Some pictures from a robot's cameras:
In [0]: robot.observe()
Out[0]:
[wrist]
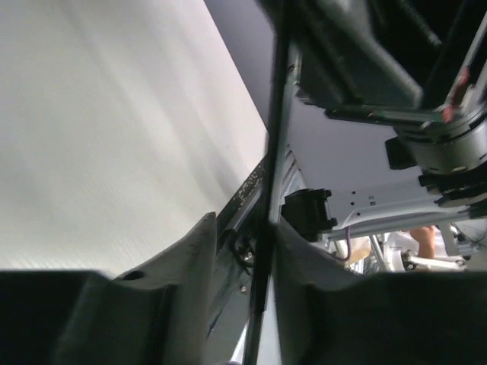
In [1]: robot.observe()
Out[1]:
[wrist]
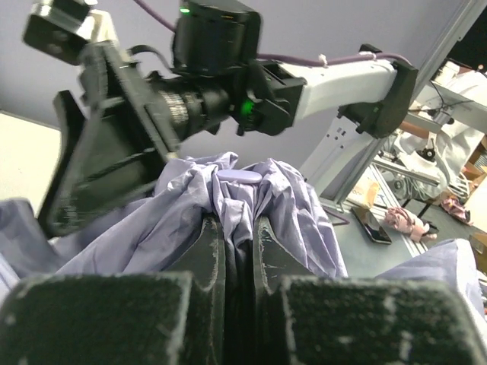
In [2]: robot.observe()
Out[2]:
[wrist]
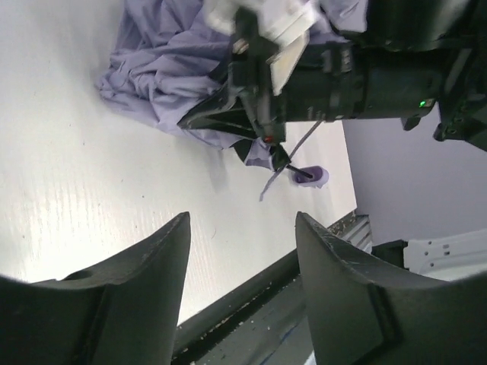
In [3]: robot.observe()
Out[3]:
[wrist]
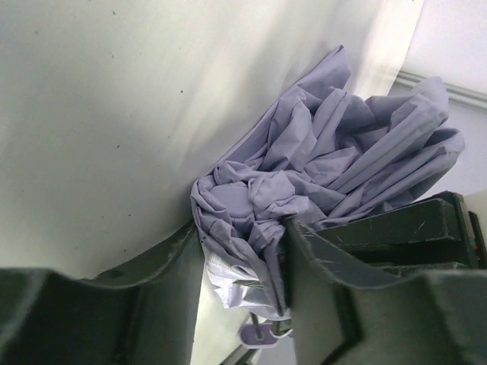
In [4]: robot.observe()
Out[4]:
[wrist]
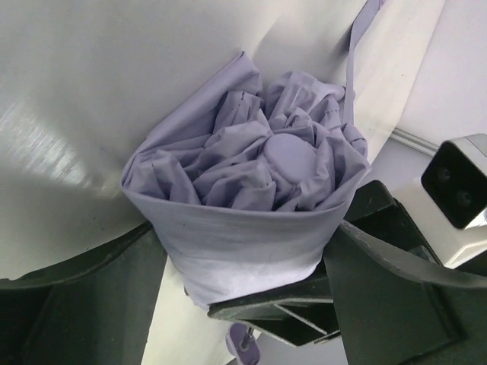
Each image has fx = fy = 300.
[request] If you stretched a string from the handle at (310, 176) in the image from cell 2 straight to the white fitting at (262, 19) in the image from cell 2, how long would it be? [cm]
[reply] 34.7 centimeters or so.
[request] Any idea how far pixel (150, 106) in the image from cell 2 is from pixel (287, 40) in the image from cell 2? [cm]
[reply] ~14.6 centimeters
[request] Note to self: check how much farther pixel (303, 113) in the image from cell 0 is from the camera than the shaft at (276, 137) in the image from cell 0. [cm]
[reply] It's 65.2 centimeters farther away.
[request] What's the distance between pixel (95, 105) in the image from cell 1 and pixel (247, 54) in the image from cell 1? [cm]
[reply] Close to 14.9 centimeters.
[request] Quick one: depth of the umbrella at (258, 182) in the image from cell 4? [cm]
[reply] The umbrella at (258, 182) in the image from cell 4 sits about 10.5 centimeters away.
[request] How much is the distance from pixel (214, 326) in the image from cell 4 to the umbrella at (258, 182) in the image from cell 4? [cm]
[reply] That's roughly 29.3 centimeters.
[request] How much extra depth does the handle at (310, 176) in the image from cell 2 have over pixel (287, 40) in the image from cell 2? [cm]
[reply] Something like 31.3 centimeters.
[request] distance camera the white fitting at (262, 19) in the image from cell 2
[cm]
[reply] 14.3 centimeters, roughly.
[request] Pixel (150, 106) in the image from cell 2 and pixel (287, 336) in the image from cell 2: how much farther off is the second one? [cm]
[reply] Around 14.1 centimeters deeper.
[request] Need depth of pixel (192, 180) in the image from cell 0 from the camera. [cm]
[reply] It's roughly 46.4 centimeters from the lens.
